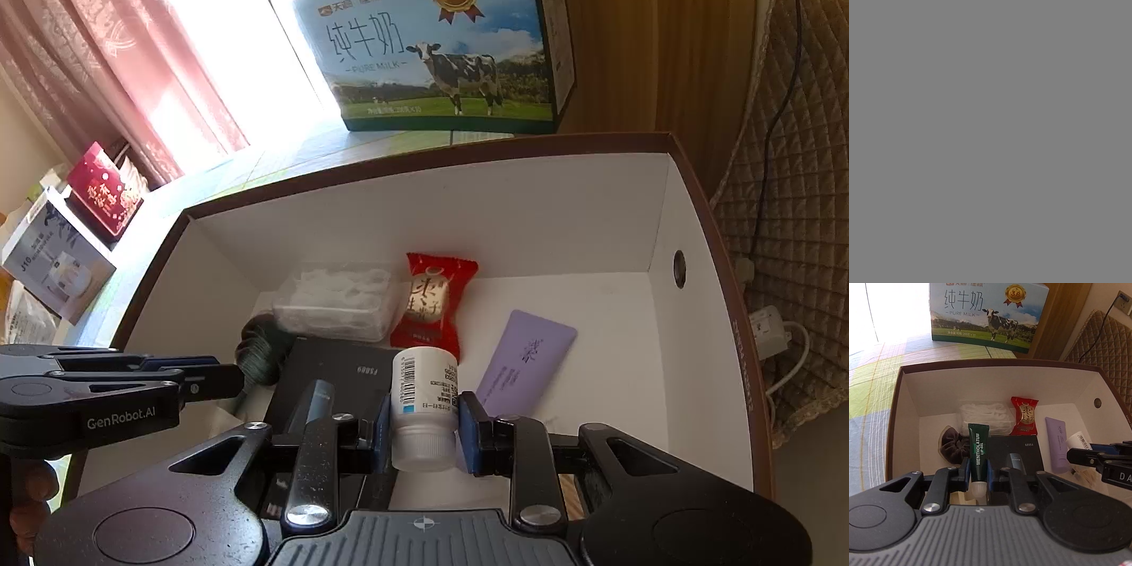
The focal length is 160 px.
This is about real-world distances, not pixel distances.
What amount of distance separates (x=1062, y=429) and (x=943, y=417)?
218mm

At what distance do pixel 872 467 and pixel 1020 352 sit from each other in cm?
43.2

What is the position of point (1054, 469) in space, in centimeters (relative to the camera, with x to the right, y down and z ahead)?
(10.4, 7.3, 24.3)

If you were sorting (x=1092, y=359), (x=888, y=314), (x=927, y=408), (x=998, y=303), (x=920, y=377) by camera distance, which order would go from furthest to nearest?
(x=888, y=314) > (x=1092, y=359) > (x=998, y=303) > (x=927, y=408) > (x=920, y=377)

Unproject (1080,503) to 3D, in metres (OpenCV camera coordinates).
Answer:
(0.041, 0.035, 0.058)

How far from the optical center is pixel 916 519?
0.050 m

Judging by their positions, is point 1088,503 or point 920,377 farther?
point 920,377

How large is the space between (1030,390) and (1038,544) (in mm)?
250

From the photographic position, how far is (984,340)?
38.5 cm

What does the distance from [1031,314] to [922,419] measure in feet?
1.083

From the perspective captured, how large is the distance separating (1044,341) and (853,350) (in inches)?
30.05

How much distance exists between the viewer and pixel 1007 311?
0.309 m

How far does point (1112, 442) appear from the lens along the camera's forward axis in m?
0.240

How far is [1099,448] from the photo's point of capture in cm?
16.8

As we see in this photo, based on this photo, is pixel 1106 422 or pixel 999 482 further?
pixel 1106 422

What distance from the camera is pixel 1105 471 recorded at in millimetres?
115

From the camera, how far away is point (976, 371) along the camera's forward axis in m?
0.202

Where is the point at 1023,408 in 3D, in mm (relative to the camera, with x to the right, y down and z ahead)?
(56, -26, 266)

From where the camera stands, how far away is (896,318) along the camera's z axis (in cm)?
103.7

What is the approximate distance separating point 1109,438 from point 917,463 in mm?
333

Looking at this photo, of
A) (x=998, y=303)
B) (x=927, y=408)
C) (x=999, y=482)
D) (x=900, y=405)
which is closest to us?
(x=999, y=482)

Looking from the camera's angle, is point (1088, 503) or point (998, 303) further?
point (998, 303)

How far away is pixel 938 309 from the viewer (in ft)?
1.005
